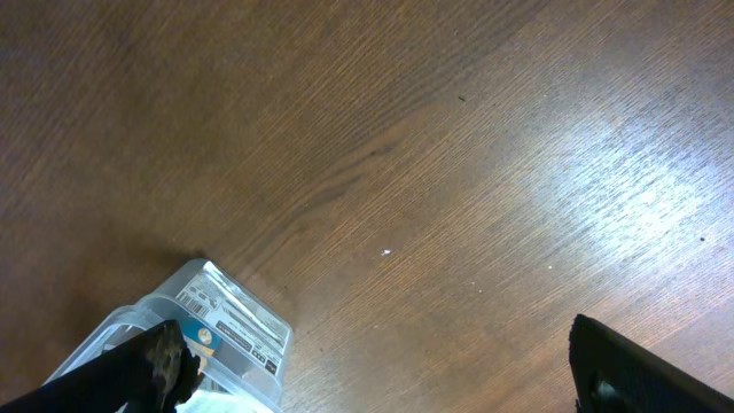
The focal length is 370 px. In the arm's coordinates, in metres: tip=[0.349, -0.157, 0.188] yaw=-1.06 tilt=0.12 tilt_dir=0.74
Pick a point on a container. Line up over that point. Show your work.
Container: pixel (237, 334)
Going straight down, the gripper lands at: (372, 171)
Offset right in the image ≈ -0.096 m
Offset up in the image ≈ -0.109 m
Image right, in the arm's axes = (cos(yaw), sin(yaw)) = (cos(-1.06), sin(-1.06)) = (0.489, -0.872)
Image up, in the arm's axes = (-sin(yaw), cos(yaw)) = (0.872, 0.489)
Move = offset right × image right + offset up × image up = -0.096 × (0.489, -0.872) + (-0.109) × (0.872, 0.489) = (-0.142, 0.030) m
New position = tip + move = (0.349, -0.157) + (-0.142, 0.030) = (0.207, -0.127) m
Distance to move = √((-0.142)² + 0.030²) = 0.145 m
Lined up already (within 0.02 m)? 0.145 ≥ 0.02, so no
